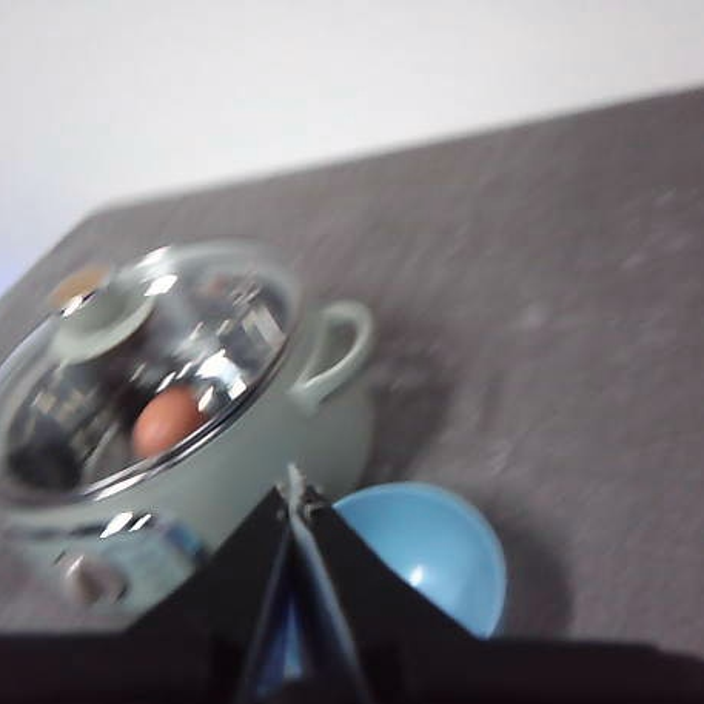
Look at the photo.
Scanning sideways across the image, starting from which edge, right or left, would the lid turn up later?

right

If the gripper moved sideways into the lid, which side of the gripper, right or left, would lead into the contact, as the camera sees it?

left

